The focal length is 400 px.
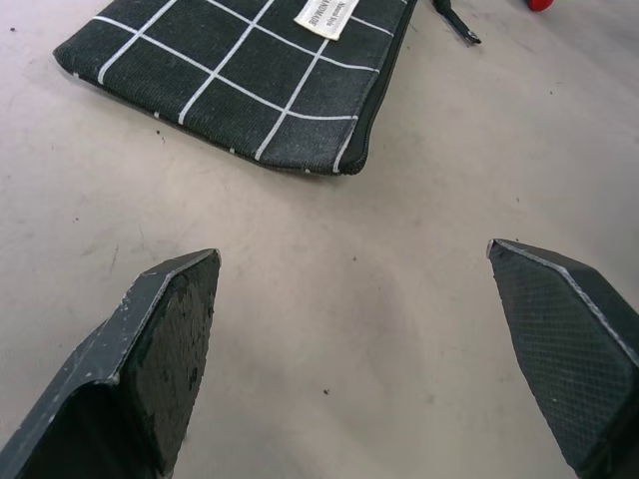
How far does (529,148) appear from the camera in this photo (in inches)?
7.96

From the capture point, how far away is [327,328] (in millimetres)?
132

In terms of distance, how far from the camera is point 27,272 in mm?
112

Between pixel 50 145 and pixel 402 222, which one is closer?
pixel 50 145

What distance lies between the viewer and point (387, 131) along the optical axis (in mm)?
179

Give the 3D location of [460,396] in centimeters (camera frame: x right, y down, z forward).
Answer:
(4.7, 5.3, 13.1)

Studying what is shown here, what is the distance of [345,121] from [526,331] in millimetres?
106

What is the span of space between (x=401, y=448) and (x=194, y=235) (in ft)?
0.31

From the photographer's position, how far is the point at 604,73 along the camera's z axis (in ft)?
0.86

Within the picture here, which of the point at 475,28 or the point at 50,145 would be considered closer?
the point at 50,145

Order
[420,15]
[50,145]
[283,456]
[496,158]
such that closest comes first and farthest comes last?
1. [283,456]
2. [50,145]
3. [496,158]
4. [420,15]

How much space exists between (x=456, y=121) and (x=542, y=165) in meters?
0.05

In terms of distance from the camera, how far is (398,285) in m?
0.14

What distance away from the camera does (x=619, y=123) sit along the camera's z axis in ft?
0.78

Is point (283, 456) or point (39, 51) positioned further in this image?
point (39, 51)

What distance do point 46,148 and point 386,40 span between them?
0.508ft

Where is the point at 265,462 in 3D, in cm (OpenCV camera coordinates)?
(-1.5, 6.1, 10.8)

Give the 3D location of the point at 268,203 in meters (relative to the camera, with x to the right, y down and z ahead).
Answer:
(-0.019, -0.014, 0.145)

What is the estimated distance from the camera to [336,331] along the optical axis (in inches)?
5.19

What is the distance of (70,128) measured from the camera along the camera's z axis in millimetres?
135

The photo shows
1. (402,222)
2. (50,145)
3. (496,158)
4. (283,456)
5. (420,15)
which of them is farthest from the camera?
(420,15)

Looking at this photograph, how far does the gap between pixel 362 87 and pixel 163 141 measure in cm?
8.6

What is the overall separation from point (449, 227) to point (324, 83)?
8.1 cm
